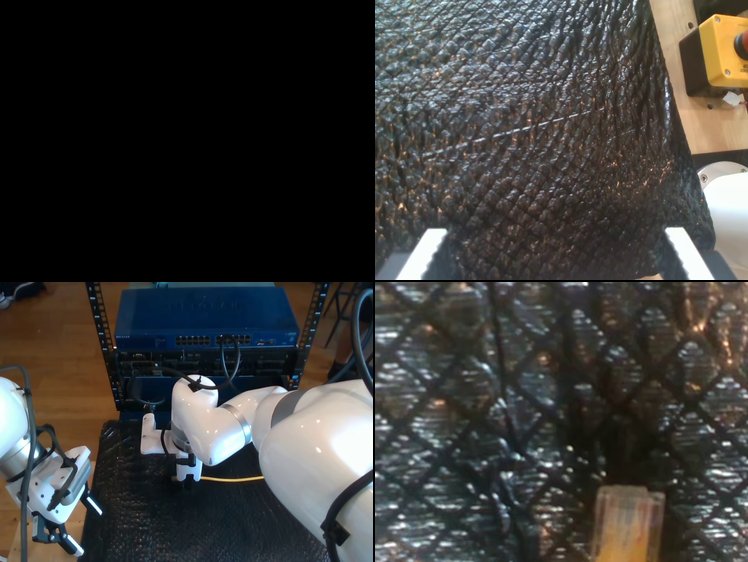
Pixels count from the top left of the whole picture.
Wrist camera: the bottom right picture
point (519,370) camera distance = 0.13 m
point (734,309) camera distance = 0.12 m
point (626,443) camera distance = 0.13 m
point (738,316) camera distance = 0.12 m
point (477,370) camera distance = 0.13 m
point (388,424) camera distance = 0.13 m
